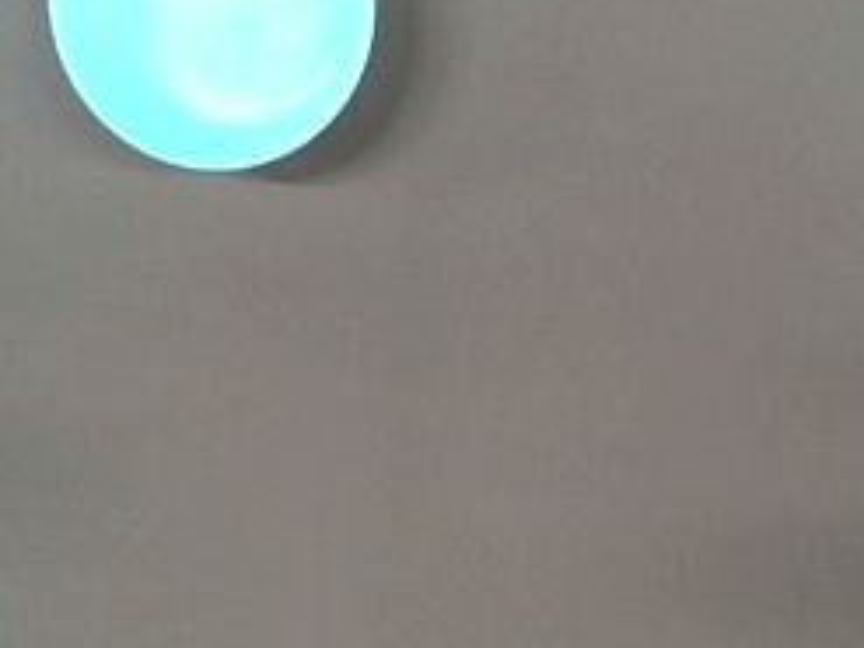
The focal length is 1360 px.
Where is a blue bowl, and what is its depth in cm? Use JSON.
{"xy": [215, 8], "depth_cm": 52.8}
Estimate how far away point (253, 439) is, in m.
0.570
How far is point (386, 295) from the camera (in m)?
0.553
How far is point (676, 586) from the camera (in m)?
0.572
